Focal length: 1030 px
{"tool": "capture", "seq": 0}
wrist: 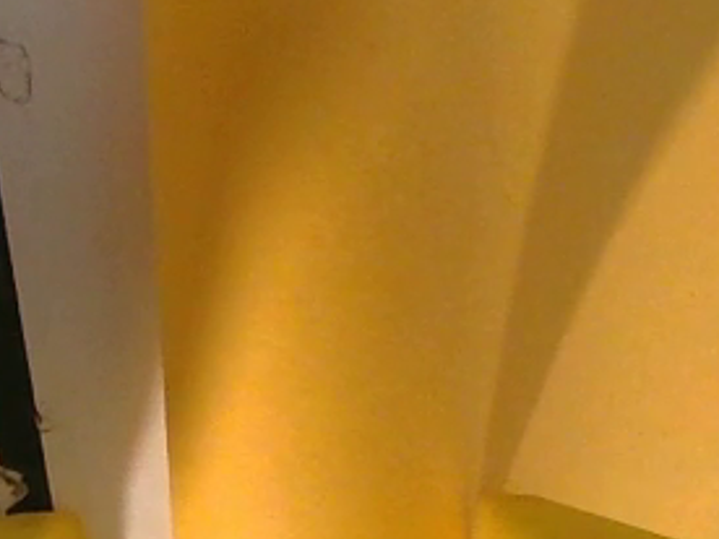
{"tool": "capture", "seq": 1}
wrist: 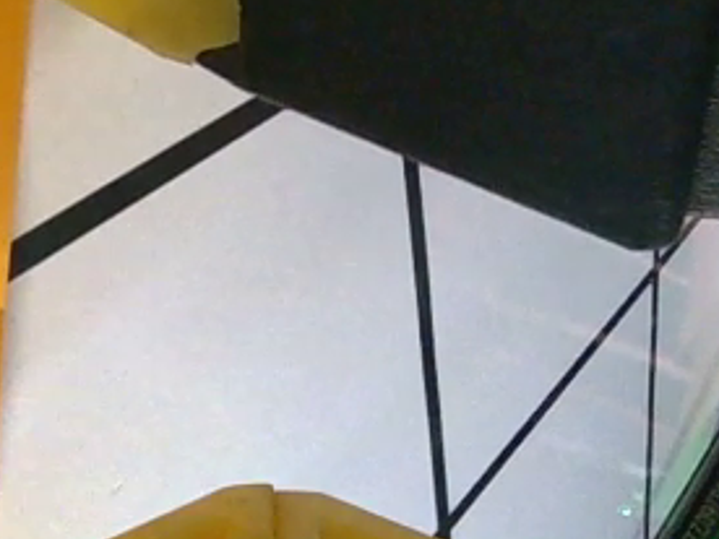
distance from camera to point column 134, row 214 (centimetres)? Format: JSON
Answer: {"answer_cm": 11.5}
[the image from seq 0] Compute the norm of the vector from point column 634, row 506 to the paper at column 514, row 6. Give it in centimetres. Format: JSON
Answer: {"answer_cm": 5.8}
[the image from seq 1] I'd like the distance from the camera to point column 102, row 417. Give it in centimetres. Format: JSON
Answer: {"answer_cm": 11.9}
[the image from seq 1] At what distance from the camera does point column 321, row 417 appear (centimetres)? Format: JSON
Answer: {"answer_cm": 15.8}
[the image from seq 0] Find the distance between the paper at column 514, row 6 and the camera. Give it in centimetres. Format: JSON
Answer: {"answer_cm": 10.0}
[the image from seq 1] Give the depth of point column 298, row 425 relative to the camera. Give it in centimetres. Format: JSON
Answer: {"answer_cm": 15.3}
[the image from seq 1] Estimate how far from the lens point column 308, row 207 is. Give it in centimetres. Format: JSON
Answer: {"answer_cm": 14.2}
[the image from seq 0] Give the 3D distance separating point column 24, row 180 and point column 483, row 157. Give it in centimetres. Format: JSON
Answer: {"answer_cm": 4.4}
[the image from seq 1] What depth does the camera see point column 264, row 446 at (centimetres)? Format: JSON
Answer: {"answer_cm": 14.7}
